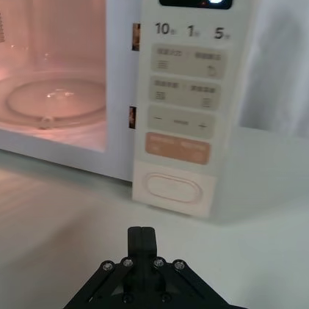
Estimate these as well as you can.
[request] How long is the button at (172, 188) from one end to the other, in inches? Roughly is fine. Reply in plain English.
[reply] I make the button at (172, 188) about 2 in.
